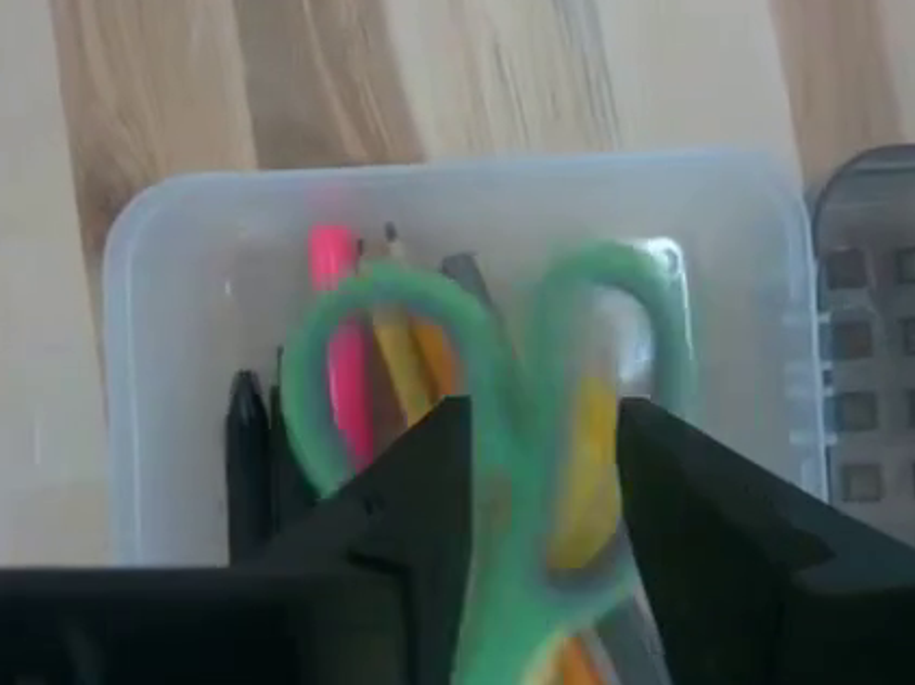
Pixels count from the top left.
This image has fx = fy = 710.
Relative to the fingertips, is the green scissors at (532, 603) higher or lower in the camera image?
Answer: The green scissors at (532, 603) is lower in the camera image.
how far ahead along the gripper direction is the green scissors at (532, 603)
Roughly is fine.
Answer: Estimated 2 centimeters.
